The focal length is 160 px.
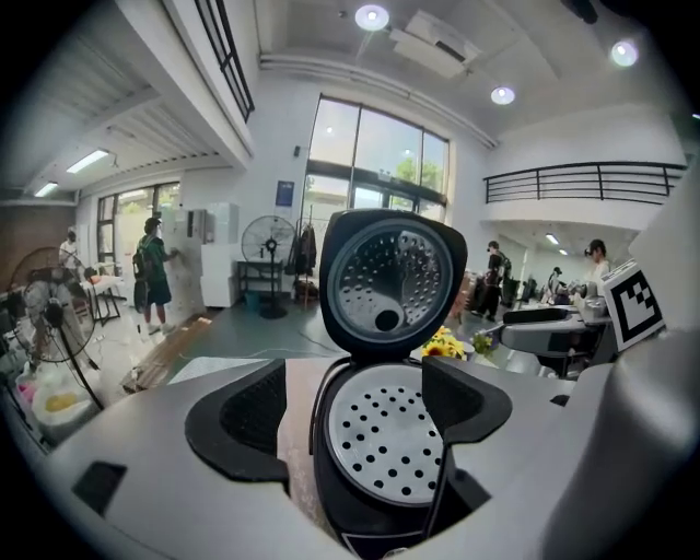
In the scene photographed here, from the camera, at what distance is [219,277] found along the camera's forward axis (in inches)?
84.14

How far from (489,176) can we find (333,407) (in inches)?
235.45

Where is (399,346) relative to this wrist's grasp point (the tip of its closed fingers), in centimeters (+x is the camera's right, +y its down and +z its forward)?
(7.8, 7.8, 19.9)

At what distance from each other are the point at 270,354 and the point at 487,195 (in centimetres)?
605.1

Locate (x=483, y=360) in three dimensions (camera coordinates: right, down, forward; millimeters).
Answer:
(484, 307, 502)

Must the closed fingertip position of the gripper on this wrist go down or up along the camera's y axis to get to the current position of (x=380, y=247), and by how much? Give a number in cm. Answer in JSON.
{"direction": "up", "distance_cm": 10.2}

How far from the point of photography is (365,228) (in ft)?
0.750

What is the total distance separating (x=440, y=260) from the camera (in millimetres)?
269

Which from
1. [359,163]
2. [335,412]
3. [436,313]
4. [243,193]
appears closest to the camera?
[335,412]

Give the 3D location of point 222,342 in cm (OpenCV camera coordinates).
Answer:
(-150.2, 71.4, 150.7)

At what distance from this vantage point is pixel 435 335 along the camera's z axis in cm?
50.2

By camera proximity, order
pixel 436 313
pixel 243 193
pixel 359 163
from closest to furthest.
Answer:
pixel 436 313 < pixel 243 193 < pixel 359 163

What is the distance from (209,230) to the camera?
2.081 metres

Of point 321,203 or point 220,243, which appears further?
point 321,203

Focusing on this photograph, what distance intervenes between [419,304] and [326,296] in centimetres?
17.3

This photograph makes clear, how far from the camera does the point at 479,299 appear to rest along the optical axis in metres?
3.213

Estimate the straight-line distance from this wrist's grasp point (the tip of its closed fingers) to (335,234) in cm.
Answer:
16.6

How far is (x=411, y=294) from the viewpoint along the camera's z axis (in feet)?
0.957

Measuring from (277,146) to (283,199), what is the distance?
1038 millimetres

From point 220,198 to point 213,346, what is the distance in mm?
2445

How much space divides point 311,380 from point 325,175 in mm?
3414

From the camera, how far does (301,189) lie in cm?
266.0

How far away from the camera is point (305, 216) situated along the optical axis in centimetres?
298.3

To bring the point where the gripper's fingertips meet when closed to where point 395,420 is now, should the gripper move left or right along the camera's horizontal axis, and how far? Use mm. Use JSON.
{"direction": "right", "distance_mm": 55}

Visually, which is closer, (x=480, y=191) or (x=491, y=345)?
(x=491, y=345)

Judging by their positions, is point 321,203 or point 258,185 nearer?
point 258,185

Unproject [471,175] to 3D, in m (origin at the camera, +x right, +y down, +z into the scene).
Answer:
(3.147, -2.839, 3.545)
